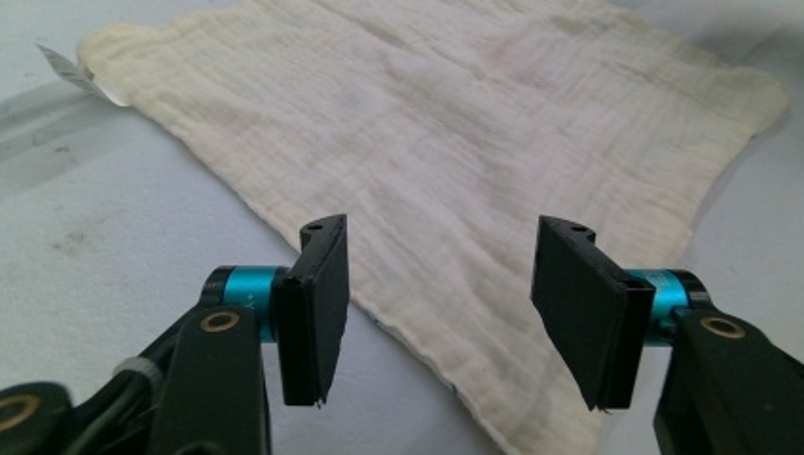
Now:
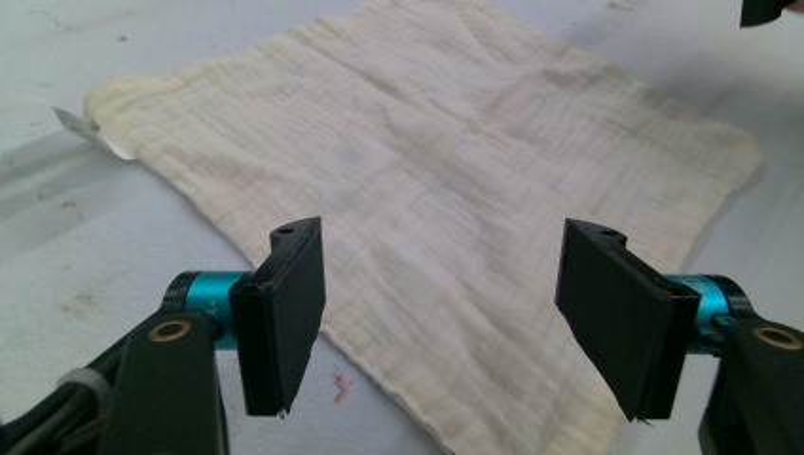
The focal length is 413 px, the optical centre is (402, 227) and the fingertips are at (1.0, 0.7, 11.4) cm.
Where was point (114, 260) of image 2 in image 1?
[107, 201]
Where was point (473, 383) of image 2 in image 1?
[475, 318]
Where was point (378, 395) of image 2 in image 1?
[374, 329]
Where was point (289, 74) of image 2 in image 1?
[287, 25]
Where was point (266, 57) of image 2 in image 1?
[264, 10]
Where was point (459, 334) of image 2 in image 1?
[461, 271]
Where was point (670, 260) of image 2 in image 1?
[687, 200]
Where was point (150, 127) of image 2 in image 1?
[144, 74]
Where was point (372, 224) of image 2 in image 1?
[371, 165]
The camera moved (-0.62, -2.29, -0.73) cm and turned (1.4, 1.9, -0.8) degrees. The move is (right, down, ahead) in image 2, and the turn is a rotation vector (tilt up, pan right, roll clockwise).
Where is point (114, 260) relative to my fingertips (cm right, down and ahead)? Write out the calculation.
Same point in image 1: (107, 201)
Lens distortion: small
Corrected for the turn = (107, 201) rotated by (-1.4, -1.9, 0.8) degrees = (87, 206)
Shift in y = 206 - 260 = -54 px
Pixels from centre = 206 - 227 = -21 px
Depth = (focal length * move down - pixels from centre * move ahead) / shift = (413 * (-2.29) - (-21) * (-0.73)) / (-54) = (-945.77 - 15.33) / (-54) = -961.1 / (-54) = 17.8 cm
Right of the camera = (x - centre x) * depth / focal length = (114 - 402) * 17.8 / 413 = -12.4 cm
Down from the camera = (y - centre y) * depth / focal length = (260 - 227) * 17.8 / 413 = 1.4 cm
From the fingertips = (right, down, depth) - fingertips = (-12.4, 1.4, 17.8) - (1.0, 0.7, 11.4) = (-13.4, 0.7, 6.4) cm
Is that point where the fingertips would close? no
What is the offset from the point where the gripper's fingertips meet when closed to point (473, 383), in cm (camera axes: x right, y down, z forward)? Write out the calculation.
Same point in image 1: (475, 318)
Lens distortion: small
Corrected for the turn = (475, 318) rotated by (-1.4, -1.9, 0.8) degrees = (460, 329)
Shift in y = 329 - 383 = -54 px
Pixels from centre = 329 - 227 = 102 px
Depth = (focal length * move down - pixels from centre * move ahead) / shift = (413 * (-2.29) - 102 * (-0.73)) / (-54) = (-945.77 - (-74.46)) / (-54) = -871.31 / (-54) = 16.1 cm
Right of the camera = (x - centre x) * depth / focal length = (473 - 402) * 16.1 / 413 = 2.8 cm
Down from the camera = (y - centre y) * depth / focal length = (383 - 227) * 16.1 / 413 = 6.1 cm
From the fingertips = (right, down, depth) - fingertips = (2.8, 6.1, 16.1) - (1.0, 0.7, 11.4) = (1.8, 5.4, 4.7) cm
Is that point where the fingertips would close? no
